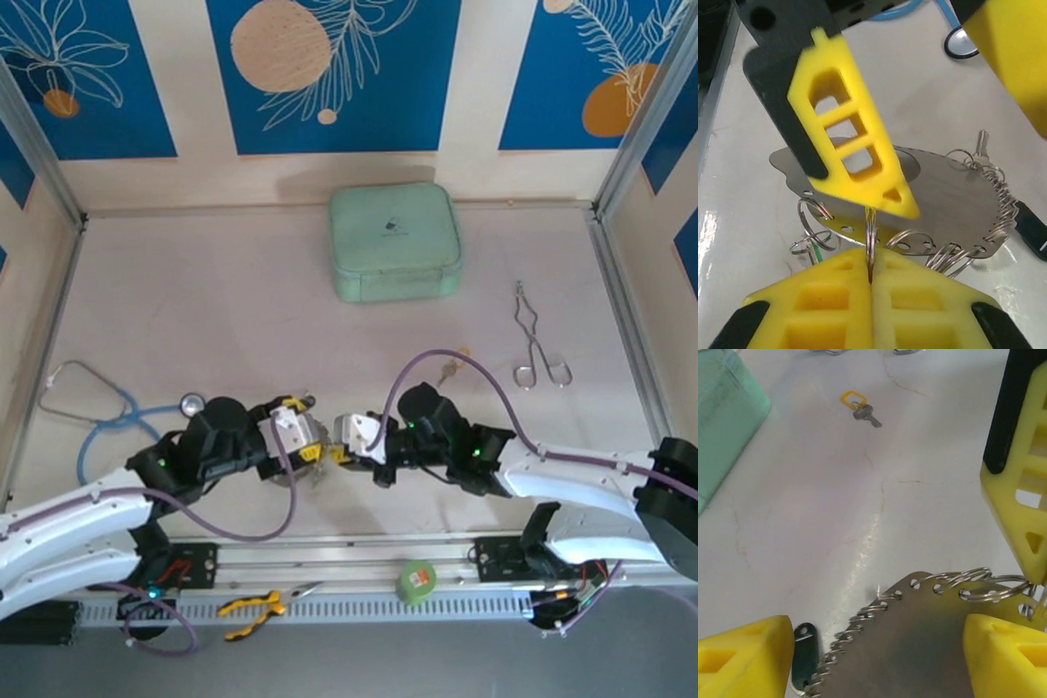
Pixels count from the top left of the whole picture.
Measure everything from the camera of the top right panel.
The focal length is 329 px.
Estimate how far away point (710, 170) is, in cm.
22.7
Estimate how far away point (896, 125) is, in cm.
27.3
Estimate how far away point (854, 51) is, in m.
0.321
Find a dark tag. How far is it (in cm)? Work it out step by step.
Position in the image: (1037, 232)
Edges: (1025, 243), (1044, 224)
Apparent size = √((1044 - 1025)² + (243 - 224)²) = 27 px
Physical size ≈ 1.9 cm
Depth = focal length · physical size / apparent size = 329 · 1.9 / 27 = 23.2 cm
